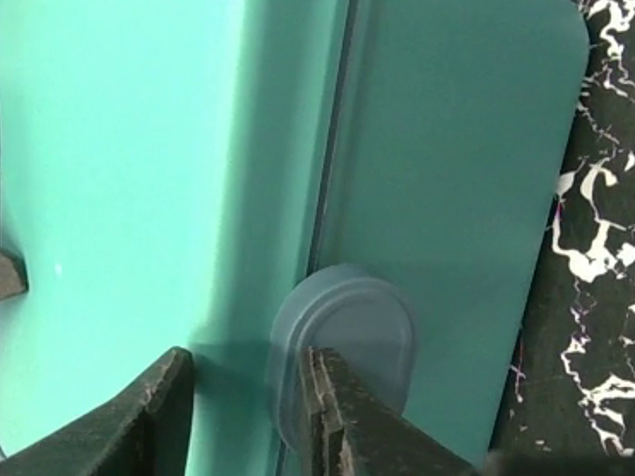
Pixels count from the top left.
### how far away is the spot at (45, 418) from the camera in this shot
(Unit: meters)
0.212 m.

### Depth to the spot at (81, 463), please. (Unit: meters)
0.078 m.

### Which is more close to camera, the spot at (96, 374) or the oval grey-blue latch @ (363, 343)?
The oval grey-blue latch @ (363, 343).

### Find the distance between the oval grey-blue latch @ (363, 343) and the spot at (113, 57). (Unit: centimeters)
9.1 cm.

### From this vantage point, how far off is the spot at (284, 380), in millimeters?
152 mm.

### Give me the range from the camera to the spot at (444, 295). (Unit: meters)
0.207 m.

